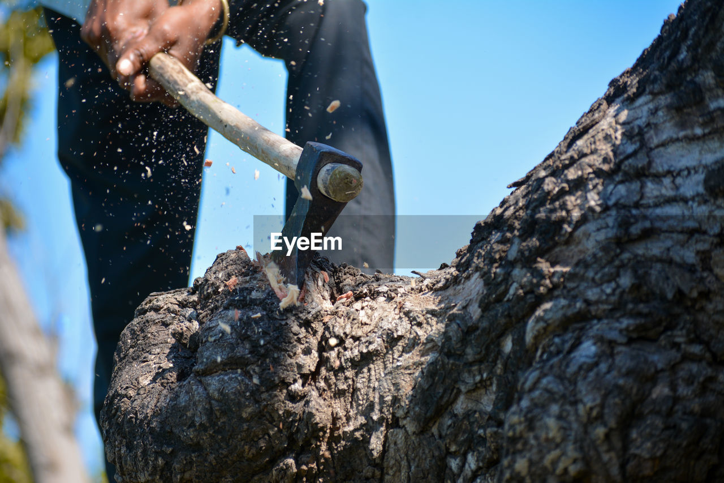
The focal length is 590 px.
camera-to-axe @ (279, 154) distance:
634 mm
viewer distance to the metal axe head @ (322, 206):
602 mm
depth diff the spot at (297, 413) - the spot at (681, 398):
130 mm
estimated depth of the spot at (372, 254):
890 mm
the spot at (586, 175) distance to camera:
451 mm
estimated 3D distance, the metal axe head @ (322, 206) to the axe @ (279, 154):
82 mm
